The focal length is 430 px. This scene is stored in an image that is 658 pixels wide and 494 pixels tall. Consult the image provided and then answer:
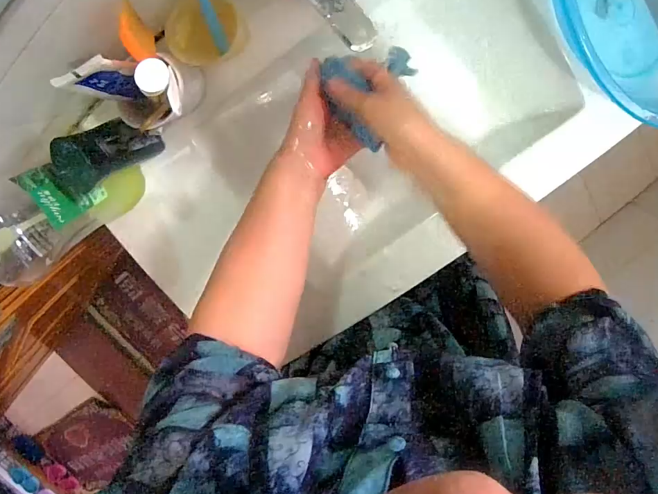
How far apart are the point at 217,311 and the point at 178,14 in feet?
0.976

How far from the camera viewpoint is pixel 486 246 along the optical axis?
368 millimetres

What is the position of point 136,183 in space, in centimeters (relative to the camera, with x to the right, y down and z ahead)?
(-25.2, -8.3, 51.8)

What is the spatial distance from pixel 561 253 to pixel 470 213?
90 millimetres

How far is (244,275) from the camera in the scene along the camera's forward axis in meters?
0.366

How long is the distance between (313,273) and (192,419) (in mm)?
361

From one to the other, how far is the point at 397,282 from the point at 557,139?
0.941 feet

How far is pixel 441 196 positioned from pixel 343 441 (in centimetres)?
23.4

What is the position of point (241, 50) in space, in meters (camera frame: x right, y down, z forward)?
(-0.103, -0.231, 0.460)

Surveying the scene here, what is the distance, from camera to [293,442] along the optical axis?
0.238 metres

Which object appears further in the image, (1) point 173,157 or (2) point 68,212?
(1) point 173,157

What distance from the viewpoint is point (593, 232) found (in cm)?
140.6

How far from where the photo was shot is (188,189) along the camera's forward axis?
534 mm

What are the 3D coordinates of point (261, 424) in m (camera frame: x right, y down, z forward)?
(-0.047, 0.123, 0.277)

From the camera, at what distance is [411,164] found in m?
0.383

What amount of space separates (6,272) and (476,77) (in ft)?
2.072

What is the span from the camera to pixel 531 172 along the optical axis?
1.605 ft

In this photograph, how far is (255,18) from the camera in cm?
44.1

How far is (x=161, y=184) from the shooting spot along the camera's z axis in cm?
52.4
